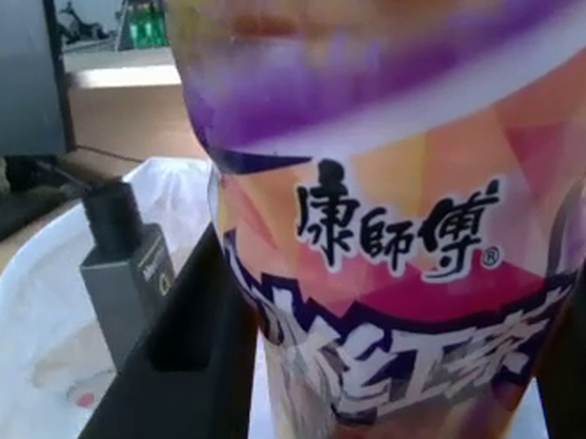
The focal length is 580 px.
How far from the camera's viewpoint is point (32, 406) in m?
0.413

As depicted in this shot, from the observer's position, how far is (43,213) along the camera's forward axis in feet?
2.570

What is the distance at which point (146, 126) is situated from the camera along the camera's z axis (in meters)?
0.702

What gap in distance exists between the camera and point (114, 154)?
750 mm

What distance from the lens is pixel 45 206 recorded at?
78.7 cm

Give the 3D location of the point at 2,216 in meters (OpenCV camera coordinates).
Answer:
(-0.374, -0.003, 0.787)

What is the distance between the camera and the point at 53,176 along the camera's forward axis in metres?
0.825

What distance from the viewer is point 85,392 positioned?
0.423 meters

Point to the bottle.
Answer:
(420,200)

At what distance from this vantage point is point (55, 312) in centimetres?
41.3
